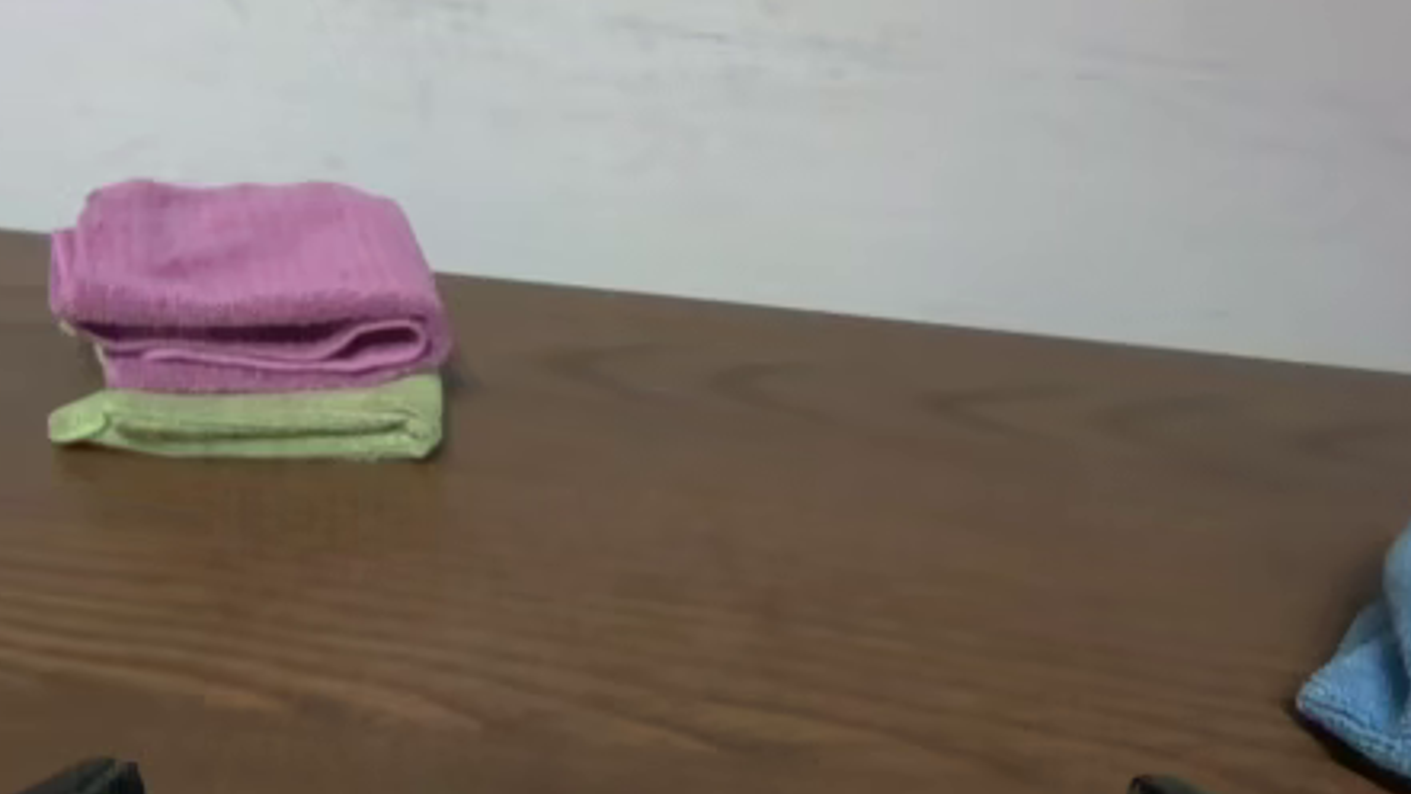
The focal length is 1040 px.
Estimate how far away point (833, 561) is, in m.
0.41
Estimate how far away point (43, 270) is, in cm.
57.3
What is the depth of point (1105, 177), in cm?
60.4
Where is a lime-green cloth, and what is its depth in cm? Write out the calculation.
Location: (369, 421)
Endpoints: (49, 435), (442, 415)
Apparent size = sqrt((442 - 49)**2 + (435 - 415)**2) = 394 px
Real size ~ 15.8 cm
Distance from the camera = focal length * real size / apparent size = 1040 * 15.8 / 394 = 41.7 cm
